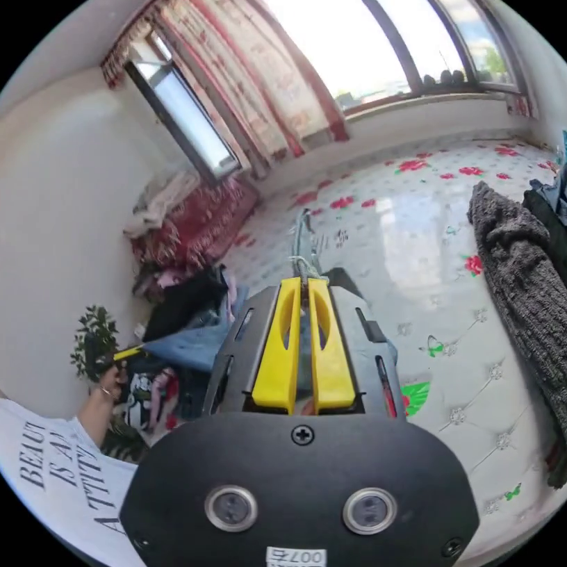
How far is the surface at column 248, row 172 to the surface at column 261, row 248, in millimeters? Approximately 1035 millimeters.
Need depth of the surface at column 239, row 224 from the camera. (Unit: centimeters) Approximately 173.7 centimeters.
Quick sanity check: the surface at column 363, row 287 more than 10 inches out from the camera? Yes.
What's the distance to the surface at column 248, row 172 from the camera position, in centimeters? Approximately 175.7 centimeters.
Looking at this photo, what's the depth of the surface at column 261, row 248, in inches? Approximately 48.9 inches.
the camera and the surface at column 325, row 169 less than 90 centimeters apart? No.
